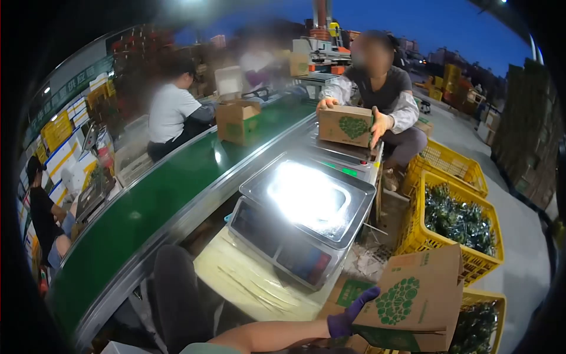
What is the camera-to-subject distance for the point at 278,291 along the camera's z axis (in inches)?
15.12

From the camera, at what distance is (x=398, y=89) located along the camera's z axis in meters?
0.79

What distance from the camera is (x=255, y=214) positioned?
0.48 m

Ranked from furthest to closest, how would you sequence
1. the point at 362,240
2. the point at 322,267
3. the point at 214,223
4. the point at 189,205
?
1. the point at 214,223
2. the point at 362,240
3. the point at 189,205
4. the point at 322,267

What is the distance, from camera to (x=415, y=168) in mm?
901

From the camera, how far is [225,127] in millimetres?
792

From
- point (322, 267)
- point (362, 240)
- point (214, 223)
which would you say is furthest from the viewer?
point (214, 223)

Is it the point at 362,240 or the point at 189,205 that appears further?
the point at 362,240

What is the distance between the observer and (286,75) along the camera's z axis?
123.8 centimetres

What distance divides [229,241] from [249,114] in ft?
1.78

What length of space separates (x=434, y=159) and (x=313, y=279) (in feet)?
4.47

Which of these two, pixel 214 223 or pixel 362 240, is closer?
pixel 362 240

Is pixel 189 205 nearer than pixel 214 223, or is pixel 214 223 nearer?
pixel 189 205

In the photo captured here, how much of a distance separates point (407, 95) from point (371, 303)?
95.5 cm

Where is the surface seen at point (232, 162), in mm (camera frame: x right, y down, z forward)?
(-316, -95, 885)

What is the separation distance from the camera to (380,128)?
24.60 inches

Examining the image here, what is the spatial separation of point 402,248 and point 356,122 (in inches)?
22.94

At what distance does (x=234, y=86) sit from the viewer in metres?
2.10

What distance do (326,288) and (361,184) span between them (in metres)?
0.30

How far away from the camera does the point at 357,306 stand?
284mm

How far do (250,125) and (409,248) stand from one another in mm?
887

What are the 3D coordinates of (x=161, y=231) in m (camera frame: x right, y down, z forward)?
(-0.420, 0.161, 0.446)

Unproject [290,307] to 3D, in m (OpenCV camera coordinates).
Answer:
(-0.008, 0.297, 0.350)
